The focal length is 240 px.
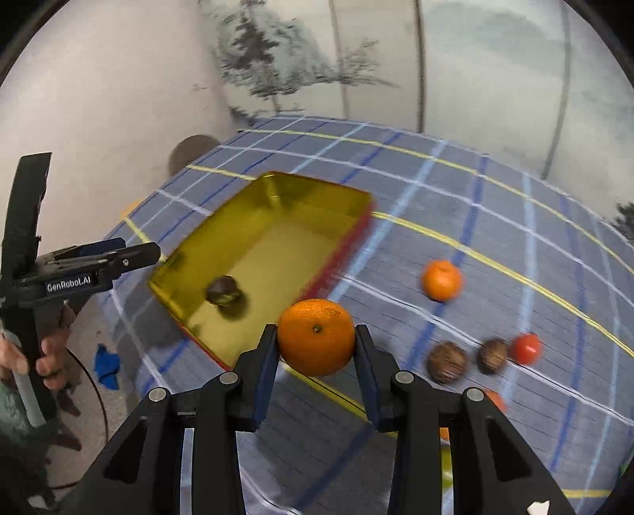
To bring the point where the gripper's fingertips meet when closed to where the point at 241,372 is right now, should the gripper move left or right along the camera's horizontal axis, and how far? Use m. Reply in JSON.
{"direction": "left", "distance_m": 0.028}

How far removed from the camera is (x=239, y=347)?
0.746 feet

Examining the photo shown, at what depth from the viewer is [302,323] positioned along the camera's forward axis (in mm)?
105

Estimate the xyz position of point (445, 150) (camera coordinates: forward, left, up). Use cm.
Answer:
(41.9, -27.6, 25.1)

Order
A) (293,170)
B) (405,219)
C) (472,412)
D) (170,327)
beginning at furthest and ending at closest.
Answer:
(293,170), (405,219), (170,327), (472,412)

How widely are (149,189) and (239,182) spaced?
1.44 meters

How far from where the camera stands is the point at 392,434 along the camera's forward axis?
0.16m

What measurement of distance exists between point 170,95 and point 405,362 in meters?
1.92

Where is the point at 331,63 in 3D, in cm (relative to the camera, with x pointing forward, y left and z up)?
(87.1, -8.3, 100.0)

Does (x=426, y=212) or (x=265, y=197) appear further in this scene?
(x=265, y=197)

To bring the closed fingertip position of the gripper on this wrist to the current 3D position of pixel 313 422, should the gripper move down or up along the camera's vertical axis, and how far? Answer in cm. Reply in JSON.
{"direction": "down", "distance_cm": 9.1}

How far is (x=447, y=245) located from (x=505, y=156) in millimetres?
694

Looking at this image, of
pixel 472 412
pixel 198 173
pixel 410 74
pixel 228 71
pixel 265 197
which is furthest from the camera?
pixel 228 71

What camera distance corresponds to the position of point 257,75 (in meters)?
1.12

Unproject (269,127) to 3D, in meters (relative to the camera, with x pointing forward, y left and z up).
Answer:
(0.620, 0.134, 0.414)

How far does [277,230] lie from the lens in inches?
12.71

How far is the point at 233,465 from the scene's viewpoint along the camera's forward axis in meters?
0.04

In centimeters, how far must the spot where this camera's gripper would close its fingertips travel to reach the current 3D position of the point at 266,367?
4.8

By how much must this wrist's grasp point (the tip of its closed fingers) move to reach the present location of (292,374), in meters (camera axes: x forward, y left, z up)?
(0.075, 0.021, -0.058)

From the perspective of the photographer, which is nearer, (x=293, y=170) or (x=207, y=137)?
(x=293, y=170)

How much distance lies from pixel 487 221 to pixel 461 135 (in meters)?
0.61

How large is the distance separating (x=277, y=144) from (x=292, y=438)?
1.869ft

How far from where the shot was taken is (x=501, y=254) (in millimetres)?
244

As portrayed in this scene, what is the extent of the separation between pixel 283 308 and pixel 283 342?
0.470ft

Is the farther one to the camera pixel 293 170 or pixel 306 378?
pixel 293 170

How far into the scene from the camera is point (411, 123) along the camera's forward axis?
75.9 centimetres

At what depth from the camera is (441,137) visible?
0.71m
